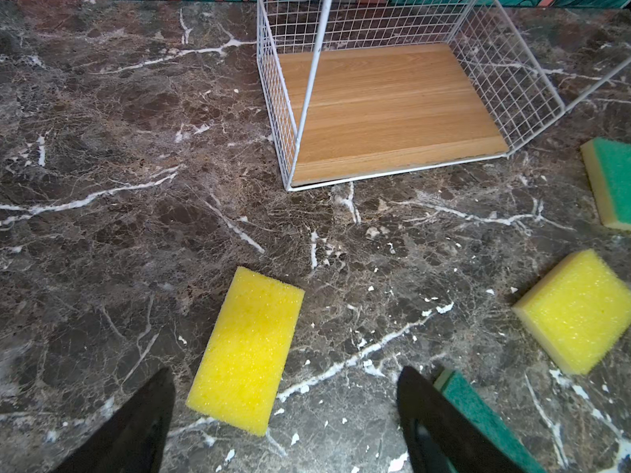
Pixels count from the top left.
**Question:** 9 centimetres wide hole, the yellow sponge at (234, 389) pass or not
True or false?
**Answer:** True

**Question:** Looking at this photo, what's the depth of the yellow sponge at (234, 389)? Round it. Write numbers in words.
**Answer:** Twenty-two centimetres

**Question:** From this vantage point, how far off is the green sponge at (452, 384)? Round it. Write numbers in words.
**Answer:** Twenty-four centimetres

